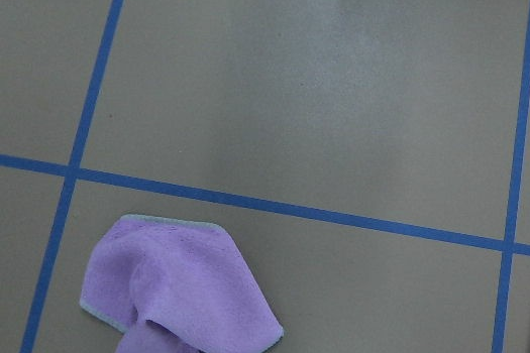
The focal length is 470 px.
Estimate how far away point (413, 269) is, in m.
0.425
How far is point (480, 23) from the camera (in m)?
0.462
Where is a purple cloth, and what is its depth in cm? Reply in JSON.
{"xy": [172, 281], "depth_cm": 33.4}
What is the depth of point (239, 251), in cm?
41.6
